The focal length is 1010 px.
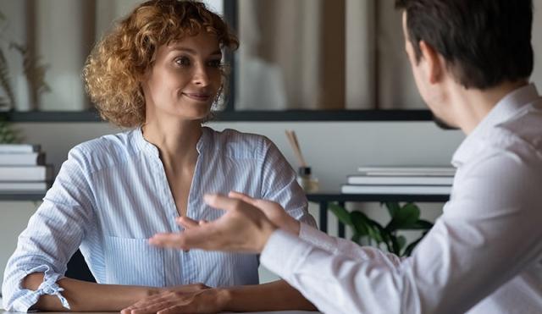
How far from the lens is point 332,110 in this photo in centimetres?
436

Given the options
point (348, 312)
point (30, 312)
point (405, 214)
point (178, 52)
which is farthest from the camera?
point (405, 214)

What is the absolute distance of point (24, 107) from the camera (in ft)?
14.6

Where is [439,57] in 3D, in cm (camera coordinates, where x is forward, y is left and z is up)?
(132, -22, 13)

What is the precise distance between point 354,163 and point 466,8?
3058 mm

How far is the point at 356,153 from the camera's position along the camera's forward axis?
433cm

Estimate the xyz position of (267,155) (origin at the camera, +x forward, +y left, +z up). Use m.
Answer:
(2.51, 0.01, 0.00)

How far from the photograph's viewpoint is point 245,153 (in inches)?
99.2

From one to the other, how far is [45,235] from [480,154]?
50.4 inches

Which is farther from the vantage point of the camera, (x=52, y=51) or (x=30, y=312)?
(x=52, y=51)

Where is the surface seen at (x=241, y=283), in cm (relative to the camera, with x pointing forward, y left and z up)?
(239, 7, -30)

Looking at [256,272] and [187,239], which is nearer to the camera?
[187,239]

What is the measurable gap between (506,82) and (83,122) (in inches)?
129

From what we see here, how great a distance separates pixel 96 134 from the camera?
14.5ft

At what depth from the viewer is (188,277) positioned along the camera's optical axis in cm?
238

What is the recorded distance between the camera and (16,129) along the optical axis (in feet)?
14.5

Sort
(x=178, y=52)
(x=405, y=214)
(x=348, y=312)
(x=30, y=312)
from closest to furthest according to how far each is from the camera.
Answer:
(x=348, y=312), (x=30, y=312), (x=178, y=52), (x=405, y=214)

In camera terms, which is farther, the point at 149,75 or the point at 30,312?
the point at 149,75

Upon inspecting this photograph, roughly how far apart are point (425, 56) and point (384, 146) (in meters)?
3.01

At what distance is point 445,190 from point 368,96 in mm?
648

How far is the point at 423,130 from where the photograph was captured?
4328 mm

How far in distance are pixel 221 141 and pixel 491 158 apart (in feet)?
4.53

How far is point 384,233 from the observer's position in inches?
161
